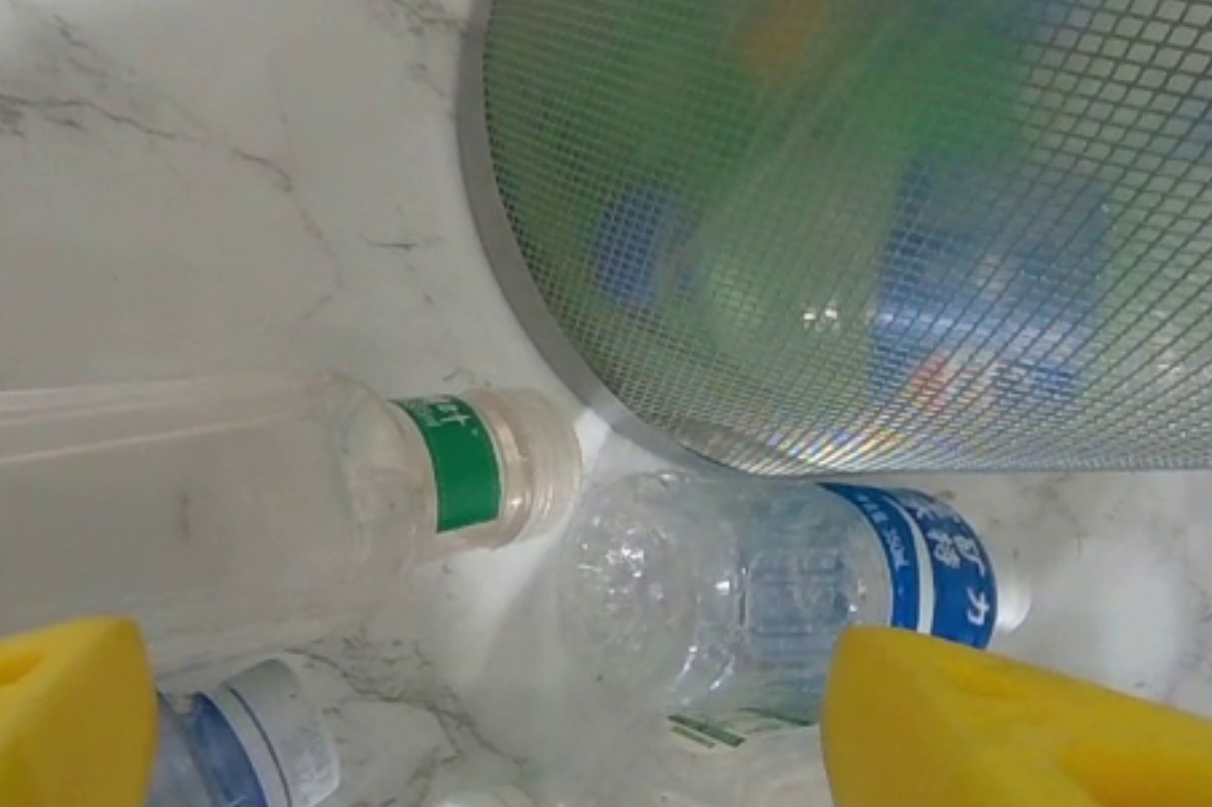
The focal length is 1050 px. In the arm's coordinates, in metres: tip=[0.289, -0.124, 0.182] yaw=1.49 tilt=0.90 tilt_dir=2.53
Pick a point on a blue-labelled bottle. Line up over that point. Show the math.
Blue-labelled bottle: at (805, 583)
Spot straight below the gripper: (83, 616)
Gap right in the picture ≈ 0.187 m
Gap up in the picture ≈ 0.010 m
Picture right, in the arm's axes = (cos(yaw), sin(yaw)) = (cos(1.49), sin(1.49)) = (0.081, 0.997)
Picture up, in the arm's axes = (-sin(yaw), cos(yaw)) = (-0.997, 0.081)
Move = gap right * picture right + gap up * picture up = 0.187 * (0.081, 0.997) + 0.010 * (-0.997, 0.081) = (0.005, 0.187) m
Target = tip + move = (0.289, -0.124) + (0.005, 0.187) = (0.294, 0.063) m
Distance to move = sqrt(0.005^2 + 0.187^2) = 0.187 m
Already lined up (within 0.02 m)? 0.187 >= 0.02, so no
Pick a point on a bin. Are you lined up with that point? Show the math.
Bin: at (913, 113)
Spot straight below the gripper: (83, 616)
Gap right in the picture ≈ 0.100 m
Gap up in the picture ≈ 0.089 m
Picture right, in the arm's axes = (cos(yaw), sin(yaw)) = (cos(1.49), sin(1.49)) = (0.081, 0.997)
Picture up, in the arm's axes = (-sin(yaw), cos(yaw)) = (-0.997, 0.081)
Move = gap right * picture right + gap up * picture up = 0.100 * (0.081, 0.997) + 0.089 * (-0.997, 0.081) = (-0.081, 0.107) m
Target = tip + move = (0.289, -0.124) + (-0.081, 0.107) = (0.208, -0.017) m
Distance to move = sqrt((-0.081)^2 + 0.107^2) = 0.134 m
Lined up (within 0.02 m)? 0.134 >= 0.02, so no
